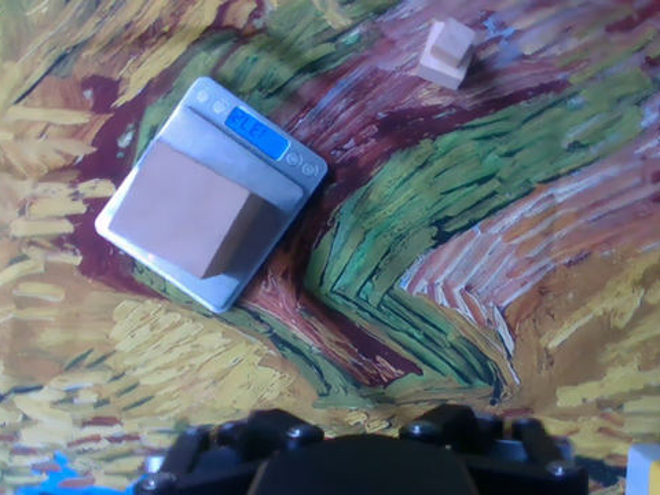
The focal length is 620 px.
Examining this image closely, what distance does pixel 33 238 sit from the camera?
434 millimetres

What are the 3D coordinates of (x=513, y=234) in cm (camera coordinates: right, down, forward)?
(12.6, -0.9, 41.8)

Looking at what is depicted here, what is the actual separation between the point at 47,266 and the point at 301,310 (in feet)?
0.569

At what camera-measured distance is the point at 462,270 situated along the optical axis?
41.9 cm

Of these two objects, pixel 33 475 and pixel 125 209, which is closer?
pixel 125 209

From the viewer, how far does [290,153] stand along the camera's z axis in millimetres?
418

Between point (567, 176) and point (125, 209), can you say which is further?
point (567, 176)

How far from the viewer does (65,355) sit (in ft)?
1.426

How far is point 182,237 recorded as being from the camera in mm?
356

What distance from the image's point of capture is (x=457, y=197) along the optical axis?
420mm

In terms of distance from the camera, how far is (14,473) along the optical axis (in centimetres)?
43.7

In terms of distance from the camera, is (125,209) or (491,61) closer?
(125,209)

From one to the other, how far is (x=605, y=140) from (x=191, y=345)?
12.41 inches

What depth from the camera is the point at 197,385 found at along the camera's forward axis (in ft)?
1.411

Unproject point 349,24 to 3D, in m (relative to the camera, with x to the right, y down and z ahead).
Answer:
(0.014, -0.152, 0.423)

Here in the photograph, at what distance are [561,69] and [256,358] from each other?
0.942 ft

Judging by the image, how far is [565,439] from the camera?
41.5cm

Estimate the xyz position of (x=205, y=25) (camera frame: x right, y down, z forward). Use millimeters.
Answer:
(-84, -151, 428)

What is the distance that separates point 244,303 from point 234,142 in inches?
4.27

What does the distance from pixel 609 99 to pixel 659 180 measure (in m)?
0.065

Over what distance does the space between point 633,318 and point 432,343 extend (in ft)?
0.453
